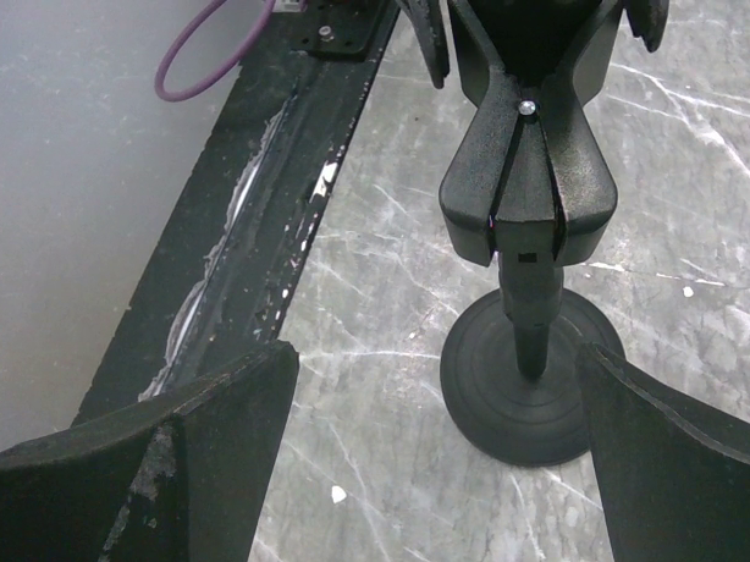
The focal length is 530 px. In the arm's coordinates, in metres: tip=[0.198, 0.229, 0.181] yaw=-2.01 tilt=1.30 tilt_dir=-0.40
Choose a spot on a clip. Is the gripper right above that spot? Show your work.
Clip: at (529, 185)
Where the gripper would land: (484, 445)
Error right in the image ≈ 0.029 m
Error up in the image ≈ 0.026 m
Image right, in the arm's axes = (cos(yaw), sin(yaw)) = (cos(-2.01), sin(-2.01)) = (-0.425, -0.905)
Image up, in the arm's axes = (-sin(yaw), cos(yaw)) = (0.905, -0.425)
Move = error right · image right + error up · image up = 0.029 · (-0.425, -0.905) + 0.026 · (0.905, -0.425) = (0.011, -0.037) m
Target = tip + move = (0.198, 0.229) + (0.011, -0.037) = (0.209, 0.192) m
Length of the move = √(0.011² + (-0.037)²) = 0.039 m
Lined up (within 0.02 m)? 0.039 ≥ 0.02, so no
